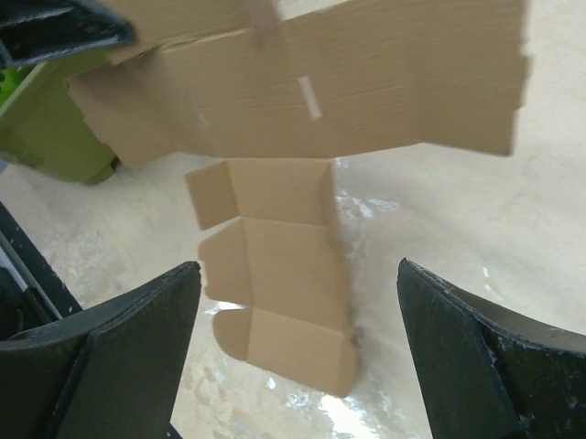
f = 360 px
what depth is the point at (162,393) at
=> Approximately 0.109 metres.
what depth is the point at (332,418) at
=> Approximately 0.339 metres.
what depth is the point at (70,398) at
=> Approximately 0.066 metres.
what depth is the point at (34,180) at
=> Approximately 0.568 metres.
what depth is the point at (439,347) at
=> Approximately 0.104 metres.
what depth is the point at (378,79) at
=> Approximately 0.220 metres.
